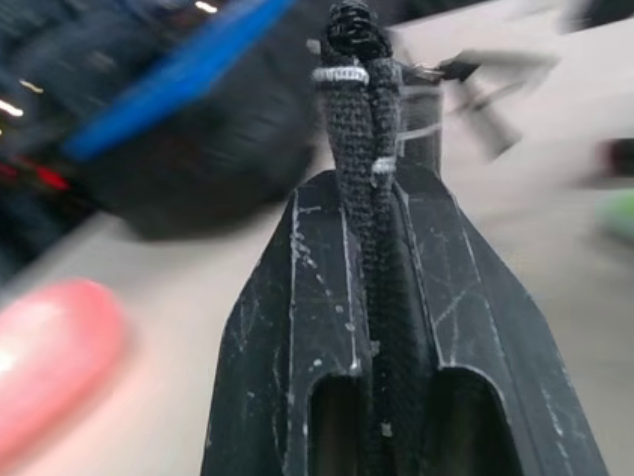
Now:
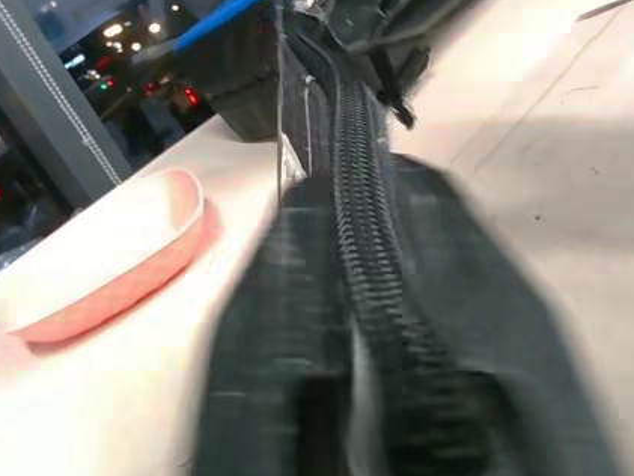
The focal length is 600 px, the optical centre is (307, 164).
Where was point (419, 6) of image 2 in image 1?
moved
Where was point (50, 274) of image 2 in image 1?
out of view
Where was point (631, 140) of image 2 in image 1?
[507, 233]
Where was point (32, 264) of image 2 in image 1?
out of view
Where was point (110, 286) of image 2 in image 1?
[20, 419]
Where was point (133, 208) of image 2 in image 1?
[29, 326]
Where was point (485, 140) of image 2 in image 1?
hidden
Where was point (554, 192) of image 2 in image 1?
hidden
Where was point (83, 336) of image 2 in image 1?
out of view
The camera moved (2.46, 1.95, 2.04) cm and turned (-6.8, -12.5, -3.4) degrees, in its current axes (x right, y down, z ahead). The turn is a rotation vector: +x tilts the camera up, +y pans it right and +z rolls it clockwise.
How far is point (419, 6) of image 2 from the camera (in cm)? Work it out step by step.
Same point in image 1: it moved, so can't triangulate
Depth by eye ≈ 11.4 cm
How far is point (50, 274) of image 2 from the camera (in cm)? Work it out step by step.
Same point in image 1: out of view, so can't triangulate
Depth by eye ≈ 40.0 cm
